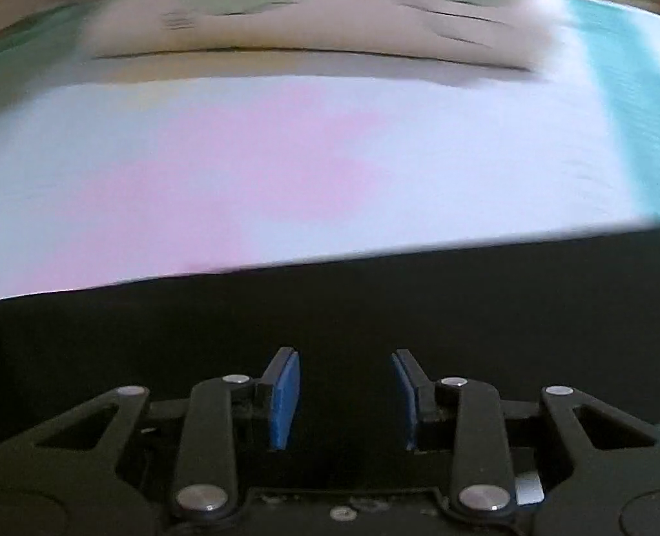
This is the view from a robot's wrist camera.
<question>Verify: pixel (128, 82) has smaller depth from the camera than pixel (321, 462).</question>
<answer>No.</answer>
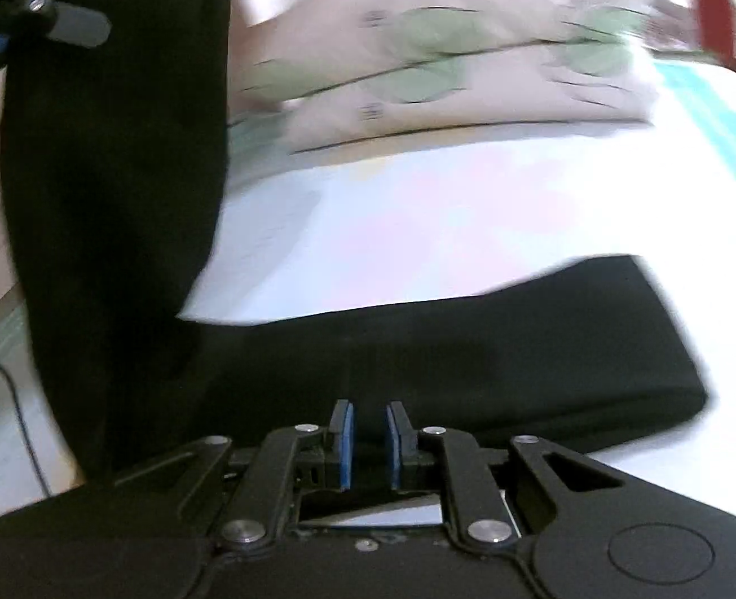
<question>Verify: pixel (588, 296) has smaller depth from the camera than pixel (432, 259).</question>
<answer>Yes.</answer>
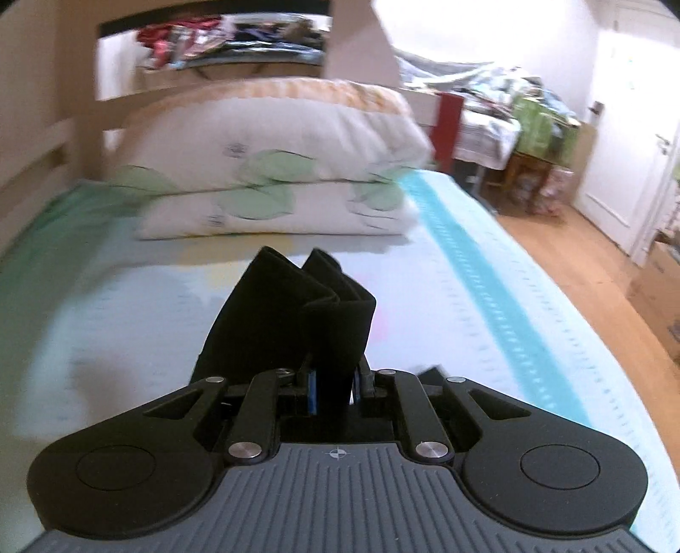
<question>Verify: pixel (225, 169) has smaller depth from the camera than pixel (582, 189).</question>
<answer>Yes.</answer>
